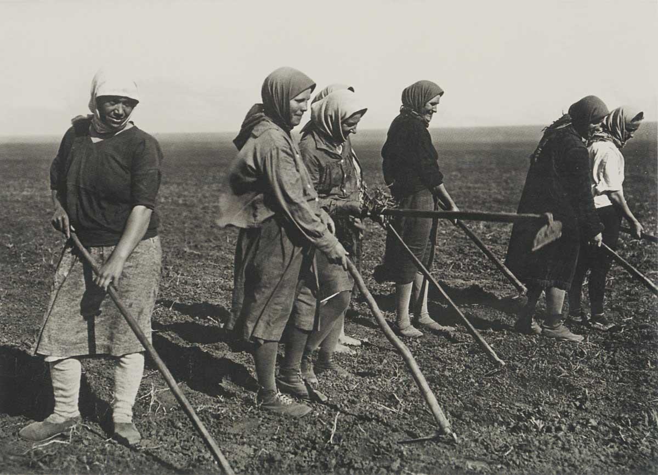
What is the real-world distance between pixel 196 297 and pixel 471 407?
315 cm

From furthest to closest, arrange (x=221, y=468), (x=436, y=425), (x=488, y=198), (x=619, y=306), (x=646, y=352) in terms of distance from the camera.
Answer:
(x=488, y=198) → (x=619, y=306) → (x=646, y=352) → (x=436, y=425) → (x=221, y=468)

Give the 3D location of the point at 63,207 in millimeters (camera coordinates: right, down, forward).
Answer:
(-1322, -149, 3186)

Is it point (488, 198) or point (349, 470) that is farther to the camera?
point (488, 198)

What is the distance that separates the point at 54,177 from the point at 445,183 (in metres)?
17.6

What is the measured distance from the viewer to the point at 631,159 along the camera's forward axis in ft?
83.5

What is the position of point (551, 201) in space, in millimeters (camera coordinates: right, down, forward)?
(1614, -265, 4637)

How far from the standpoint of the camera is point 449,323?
208 inches

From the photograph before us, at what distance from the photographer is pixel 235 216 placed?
3.31 m

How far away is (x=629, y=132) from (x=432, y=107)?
1555 mm

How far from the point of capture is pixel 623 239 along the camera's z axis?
8391mm

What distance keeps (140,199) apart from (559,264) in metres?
3.17

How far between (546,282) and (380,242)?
420 cm

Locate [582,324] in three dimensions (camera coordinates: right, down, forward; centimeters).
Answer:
(207, 72, 523)

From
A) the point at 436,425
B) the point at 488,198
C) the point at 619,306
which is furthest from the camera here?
the point at 488,198

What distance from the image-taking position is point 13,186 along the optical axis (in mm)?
18844

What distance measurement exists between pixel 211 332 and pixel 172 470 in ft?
6.66

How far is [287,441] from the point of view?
3.32m

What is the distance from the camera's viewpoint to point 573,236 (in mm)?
4715

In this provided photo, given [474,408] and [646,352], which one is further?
[646,352]

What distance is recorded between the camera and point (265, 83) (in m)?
3.30

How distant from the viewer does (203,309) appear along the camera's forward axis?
5.63 m

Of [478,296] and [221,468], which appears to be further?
[478,296]
